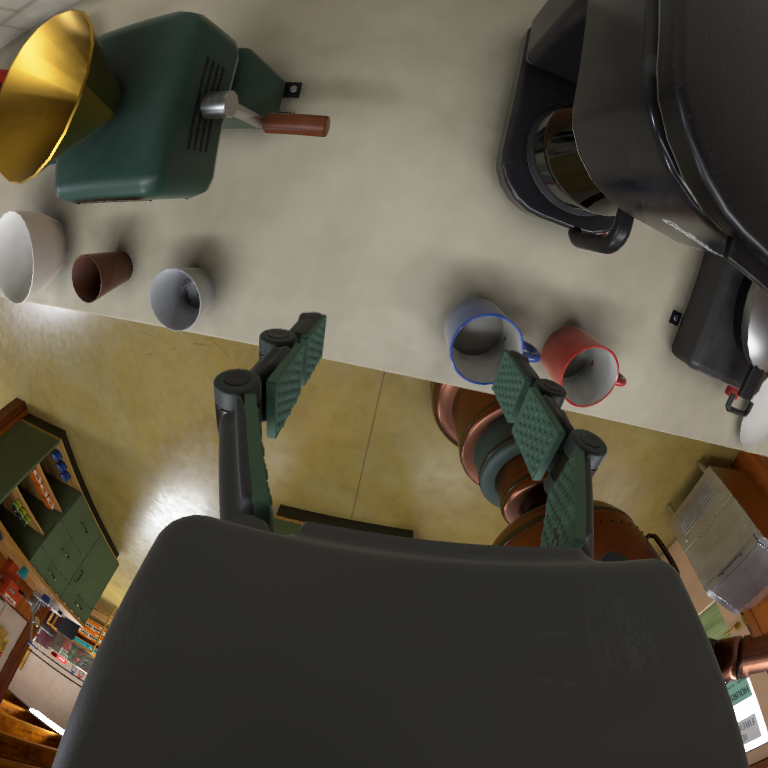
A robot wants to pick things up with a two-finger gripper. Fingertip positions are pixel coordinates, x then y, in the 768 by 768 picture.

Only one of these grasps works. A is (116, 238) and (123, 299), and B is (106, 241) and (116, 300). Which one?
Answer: B

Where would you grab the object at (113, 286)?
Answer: [[108, 244], [116, 297]]

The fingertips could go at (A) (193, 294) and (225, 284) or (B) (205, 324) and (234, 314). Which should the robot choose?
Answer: A

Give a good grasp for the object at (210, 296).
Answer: [[190, 285], [219, 273]]

